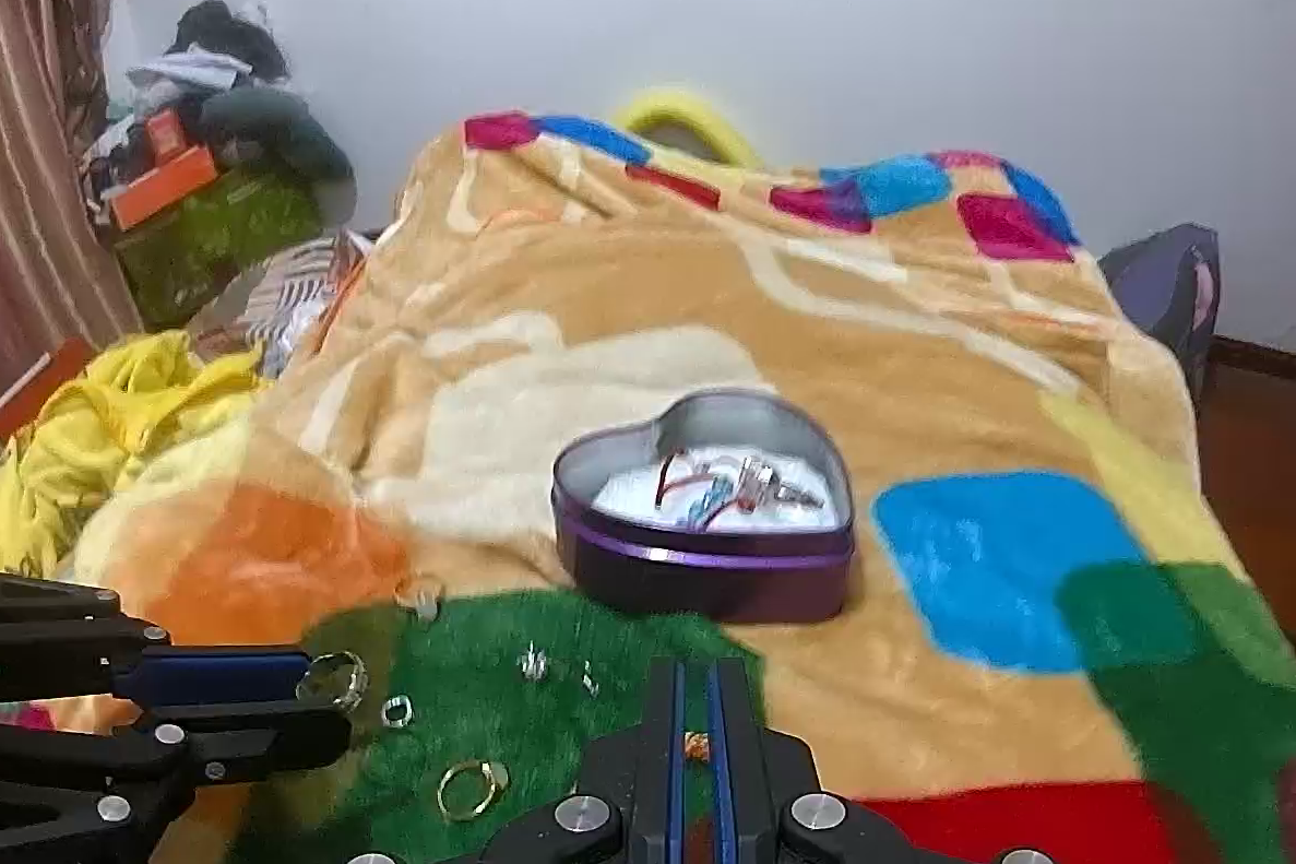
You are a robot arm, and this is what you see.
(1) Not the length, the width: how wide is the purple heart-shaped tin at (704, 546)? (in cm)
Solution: Approx. 9.6 cm
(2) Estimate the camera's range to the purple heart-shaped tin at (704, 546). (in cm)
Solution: Approx. 19.7 cm
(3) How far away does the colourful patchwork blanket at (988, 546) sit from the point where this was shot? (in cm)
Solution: Approx. 22.7 cm
